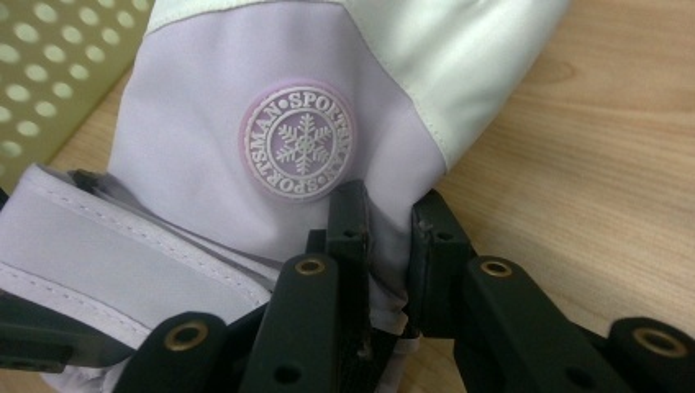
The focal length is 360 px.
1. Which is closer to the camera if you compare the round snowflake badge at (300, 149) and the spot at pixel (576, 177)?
the round snowflake badge at (300, 149)
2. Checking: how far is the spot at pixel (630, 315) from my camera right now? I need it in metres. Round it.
0.12 metres
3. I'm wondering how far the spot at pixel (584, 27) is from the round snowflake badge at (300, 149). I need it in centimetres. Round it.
16 centimetres
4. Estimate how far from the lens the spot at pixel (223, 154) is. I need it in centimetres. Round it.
9 centimetres
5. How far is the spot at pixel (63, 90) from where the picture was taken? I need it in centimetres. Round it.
22 centimetres
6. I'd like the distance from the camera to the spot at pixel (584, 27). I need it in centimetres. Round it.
17 centimetres
